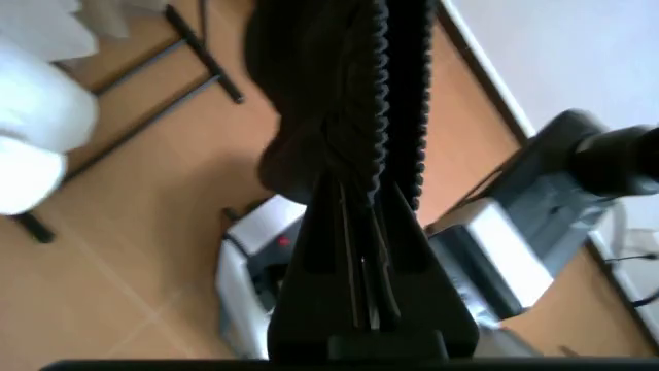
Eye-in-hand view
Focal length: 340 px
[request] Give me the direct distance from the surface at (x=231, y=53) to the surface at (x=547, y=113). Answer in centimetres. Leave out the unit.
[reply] 135.0
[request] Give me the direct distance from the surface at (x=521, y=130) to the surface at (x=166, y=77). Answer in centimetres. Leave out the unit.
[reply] 152.3
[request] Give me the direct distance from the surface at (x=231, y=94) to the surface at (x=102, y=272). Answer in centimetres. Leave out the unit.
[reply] 73.4
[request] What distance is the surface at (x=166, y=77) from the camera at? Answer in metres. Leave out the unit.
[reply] 1.170
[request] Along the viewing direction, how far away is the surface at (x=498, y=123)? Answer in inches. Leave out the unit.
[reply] 63.7
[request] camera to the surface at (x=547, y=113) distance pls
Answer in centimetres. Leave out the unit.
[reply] 146.8
